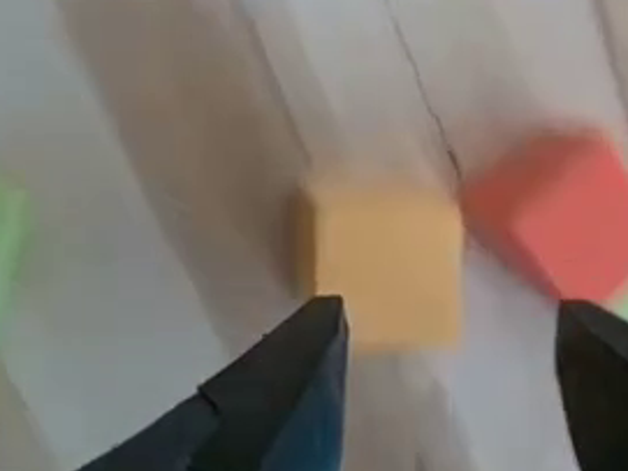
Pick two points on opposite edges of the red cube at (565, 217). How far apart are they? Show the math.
True size ≈ 4.2 cm
Edges: (512, 148), (623, 292)
Apparent size = sqrt((623 - 512)^2 + (292 - 148)^2) = 182 px
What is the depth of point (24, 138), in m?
0.155
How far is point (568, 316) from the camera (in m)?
0.105
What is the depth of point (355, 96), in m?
0.170
